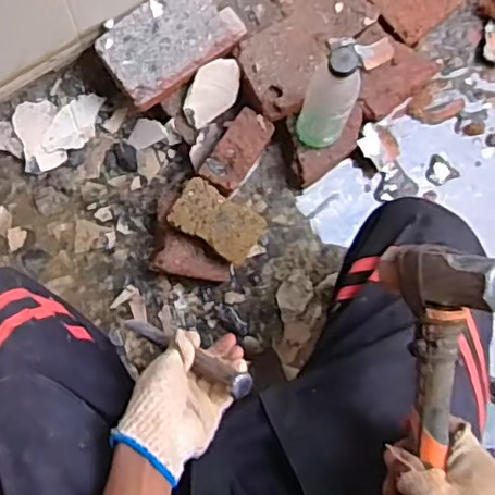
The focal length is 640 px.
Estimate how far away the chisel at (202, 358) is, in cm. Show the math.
Edges: (129, 319), (247, 395)
Physical span ≈ 13.6 cm
Span in the image = sqrt((247 - 129)^2 + (395 - 319)^2) = 140 px
Distance from the camera = focal length * physical span / span in the image = 640 * 13.6 / 140 = 62.2 cm
